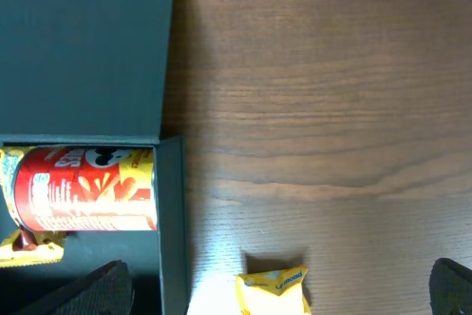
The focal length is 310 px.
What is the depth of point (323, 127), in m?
0.298
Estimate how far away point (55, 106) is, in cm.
20.7
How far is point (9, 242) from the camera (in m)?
0.263
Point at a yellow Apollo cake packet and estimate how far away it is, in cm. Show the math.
Position in the image: (271, 296)
Edges: (238, 300), (302, 291)
Span in pixels = √((302 − 238)² + (300 − 291)²) = 65 px
True span ≈ 6.3 cm
Distance = focal length × true span ÷ span in pixels = 310 × 6.3 ÷ 65 = 30.0 cm
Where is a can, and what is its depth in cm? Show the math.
Position in the image: (83, 188)
Edges: (13, 189), (152, 187)
Span in pixels = √((152 − 13)² + (189 − 187)²) = 139 px
True span ≈ 9.6 cm
Distance = focal length × true span ÷ span in pixels = 310 × 9.6 ÷ 139 = 21.4 cm
